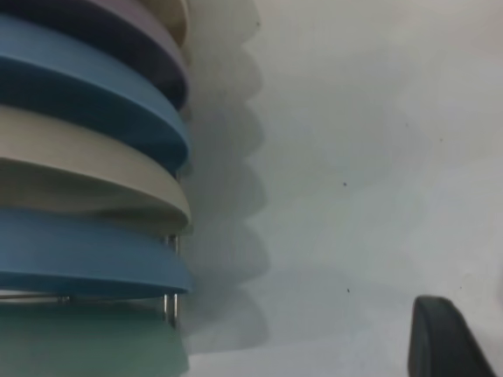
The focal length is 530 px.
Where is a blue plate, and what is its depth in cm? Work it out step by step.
Location: (53, 253)
Edge pixels: (92, 295), (98, 222)
Size in pixels = √((98 − 92)² + (295 − 222)²) = 73 px
Actual size ≈ 2.9 cm
Depth = focal length × actual size / size in pixels = 530 × 2.9 / 73 = 21.1 cm
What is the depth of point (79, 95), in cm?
21.8
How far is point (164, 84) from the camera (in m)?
0.28
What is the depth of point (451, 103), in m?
0.29
